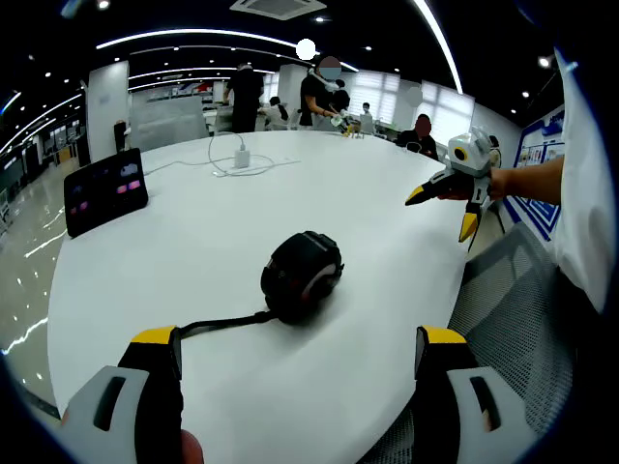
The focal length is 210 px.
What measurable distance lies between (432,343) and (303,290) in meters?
0.117

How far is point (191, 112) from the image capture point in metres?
0.854

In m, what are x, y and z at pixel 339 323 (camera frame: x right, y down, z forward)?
(0.041, 0.100, 0.214)

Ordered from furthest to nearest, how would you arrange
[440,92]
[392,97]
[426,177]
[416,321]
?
1. [392,97]
2. [440,92]
3. [426,177]
4. [416,321]

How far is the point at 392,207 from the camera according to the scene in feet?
1.583

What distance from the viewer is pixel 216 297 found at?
22.0cm

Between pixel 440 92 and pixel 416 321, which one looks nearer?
pixel 416 321

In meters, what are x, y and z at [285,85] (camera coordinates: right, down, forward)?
(-0.533, -4.471, 4.927)

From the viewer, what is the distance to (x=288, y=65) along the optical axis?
456.0 cm

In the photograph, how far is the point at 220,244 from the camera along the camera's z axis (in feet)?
0.970

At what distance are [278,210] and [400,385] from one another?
351 millimetres

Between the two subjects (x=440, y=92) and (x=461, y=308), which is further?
(x=440, y=92)

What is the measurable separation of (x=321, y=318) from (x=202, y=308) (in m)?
0.137

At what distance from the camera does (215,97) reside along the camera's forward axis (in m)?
4.959

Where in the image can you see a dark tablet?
(105, 188)

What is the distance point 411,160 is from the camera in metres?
1.121

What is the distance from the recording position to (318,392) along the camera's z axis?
0.147 m

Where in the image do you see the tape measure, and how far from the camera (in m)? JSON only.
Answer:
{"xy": [301, 275], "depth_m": 0.171}

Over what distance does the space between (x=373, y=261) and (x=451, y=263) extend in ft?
0.593
